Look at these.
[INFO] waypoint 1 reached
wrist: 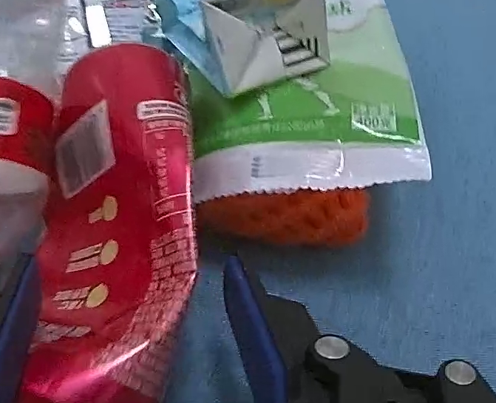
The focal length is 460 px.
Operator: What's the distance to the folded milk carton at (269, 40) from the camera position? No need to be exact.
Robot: 0.16 meters.
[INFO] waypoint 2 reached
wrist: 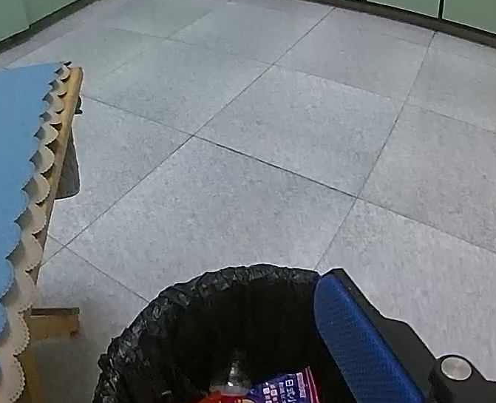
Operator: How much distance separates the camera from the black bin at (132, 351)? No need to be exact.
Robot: 0.47 meters.
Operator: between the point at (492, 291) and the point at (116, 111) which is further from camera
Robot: The point at (116, 111).
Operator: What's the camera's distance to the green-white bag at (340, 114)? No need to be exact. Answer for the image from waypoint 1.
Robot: 0.16 meters.
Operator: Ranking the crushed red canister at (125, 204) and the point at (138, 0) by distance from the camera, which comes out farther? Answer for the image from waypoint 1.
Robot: The point at (138, 0).
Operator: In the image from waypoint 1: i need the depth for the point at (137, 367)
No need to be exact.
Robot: 0.10 meters.
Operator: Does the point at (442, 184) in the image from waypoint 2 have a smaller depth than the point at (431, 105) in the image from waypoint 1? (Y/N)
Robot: N.
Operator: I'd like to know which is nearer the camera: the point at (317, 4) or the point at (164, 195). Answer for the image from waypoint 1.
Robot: The point at (164, 195).
